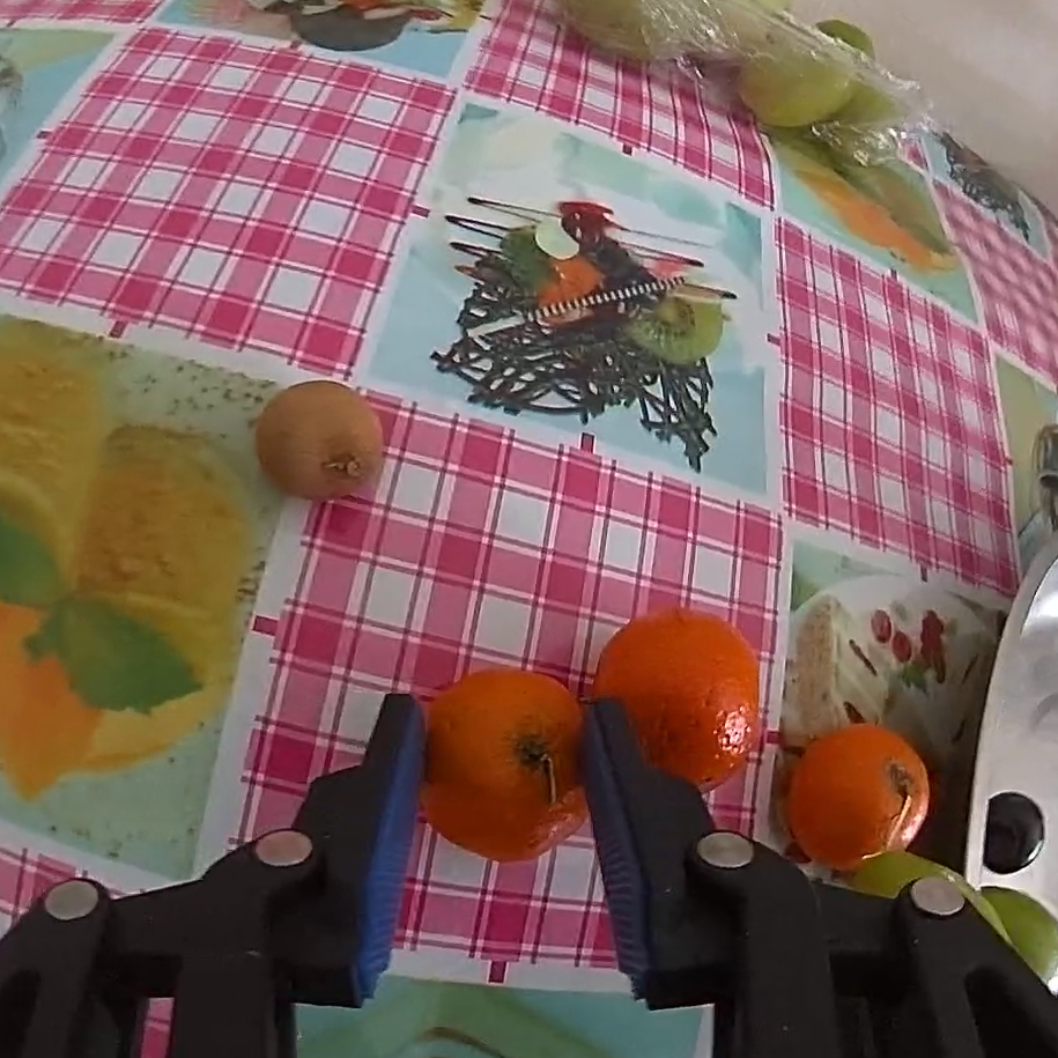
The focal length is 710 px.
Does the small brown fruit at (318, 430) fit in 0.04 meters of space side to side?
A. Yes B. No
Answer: A
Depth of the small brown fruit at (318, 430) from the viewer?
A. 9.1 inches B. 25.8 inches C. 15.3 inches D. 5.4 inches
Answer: D
